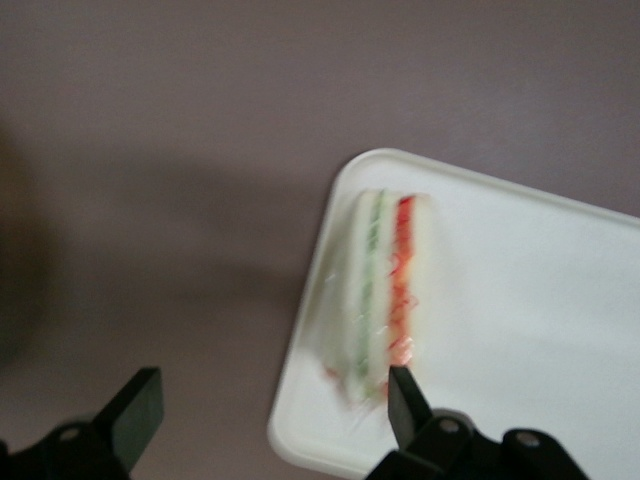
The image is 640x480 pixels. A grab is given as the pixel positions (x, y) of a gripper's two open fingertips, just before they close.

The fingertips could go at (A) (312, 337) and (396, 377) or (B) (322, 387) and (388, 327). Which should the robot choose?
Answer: A

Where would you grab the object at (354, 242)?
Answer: [[327, 270], [436, 281]]

